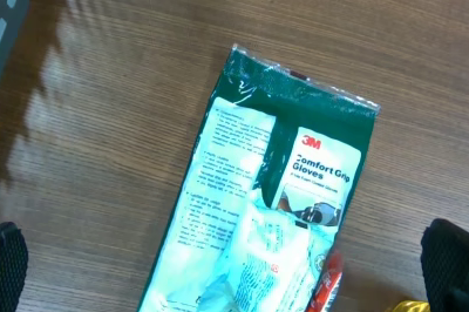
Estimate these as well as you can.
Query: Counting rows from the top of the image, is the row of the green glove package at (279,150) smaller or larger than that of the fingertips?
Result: smaller
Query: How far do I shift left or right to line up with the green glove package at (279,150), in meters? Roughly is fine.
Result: 0.04 meters right
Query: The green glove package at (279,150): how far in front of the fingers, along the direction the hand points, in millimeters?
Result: about 184 millimeters
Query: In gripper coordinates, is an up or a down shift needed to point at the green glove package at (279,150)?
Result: down
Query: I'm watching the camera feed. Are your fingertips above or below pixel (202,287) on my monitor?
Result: above
